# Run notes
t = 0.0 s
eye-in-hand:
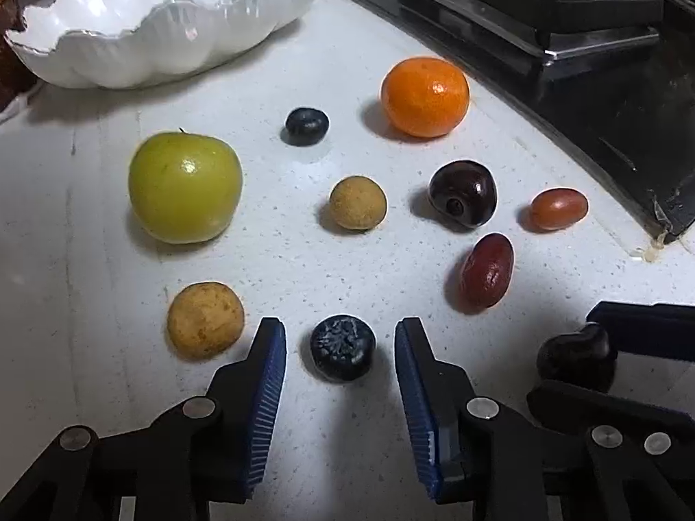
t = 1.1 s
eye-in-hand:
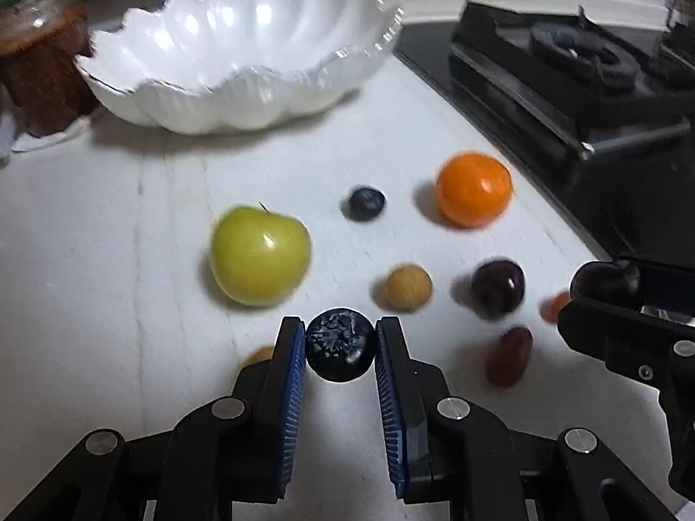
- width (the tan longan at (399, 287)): 1 inch
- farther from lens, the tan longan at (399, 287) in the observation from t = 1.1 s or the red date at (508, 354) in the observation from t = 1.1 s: the tan longan
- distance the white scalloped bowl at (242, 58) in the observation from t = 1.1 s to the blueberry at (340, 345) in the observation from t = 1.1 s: 14 inches
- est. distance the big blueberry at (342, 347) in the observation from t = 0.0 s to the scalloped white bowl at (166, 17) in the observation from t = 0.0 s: 7 inches
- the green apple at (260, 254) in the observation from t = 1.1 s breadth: 2 inches
